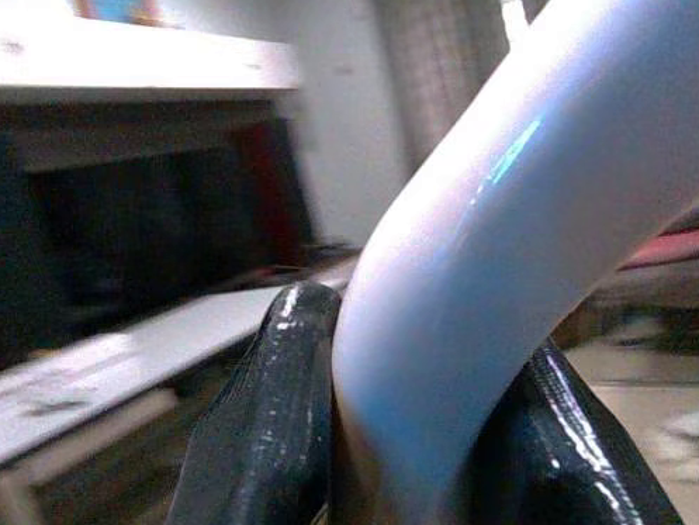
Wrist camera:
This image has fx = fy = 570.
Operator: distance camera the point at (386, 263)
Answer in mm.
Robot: about 63 millimetres
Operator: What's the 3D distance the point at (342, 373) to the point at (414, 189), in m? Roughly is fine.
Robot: about 0.02 metres
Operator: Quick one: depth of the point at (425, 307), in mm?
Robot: about 60 millimetres
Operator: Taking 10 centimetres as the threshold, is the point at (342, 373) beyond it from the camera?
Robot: no
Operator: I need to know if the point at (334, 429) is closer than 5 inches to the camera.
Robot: yes
